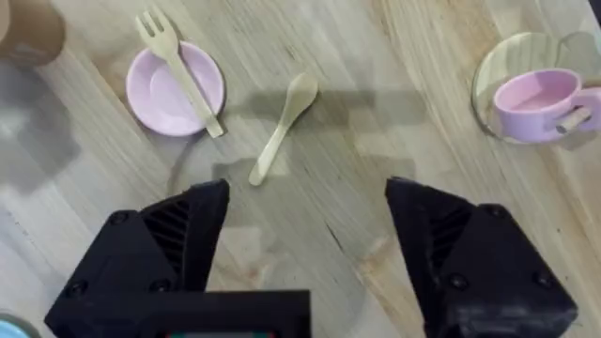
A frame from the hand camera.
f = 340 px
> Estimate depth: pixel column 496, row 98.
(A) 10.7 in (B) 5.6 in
(A)
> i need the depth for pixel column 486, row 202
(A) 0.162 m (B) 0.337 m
(B)
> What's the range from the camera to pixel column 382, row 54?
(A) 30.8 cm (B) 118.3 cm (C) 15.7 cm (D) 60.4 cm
(A)
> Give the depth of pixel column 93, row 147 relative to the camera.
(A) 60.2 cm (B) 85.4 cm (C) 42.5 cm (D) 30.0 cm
(D)
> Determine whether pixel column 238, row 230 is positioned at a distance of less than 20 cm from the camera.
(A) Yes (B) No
(B)
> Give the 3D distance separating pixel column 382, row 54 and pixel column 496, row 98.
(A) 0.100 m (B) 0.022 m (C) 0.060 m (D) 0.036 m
(A)
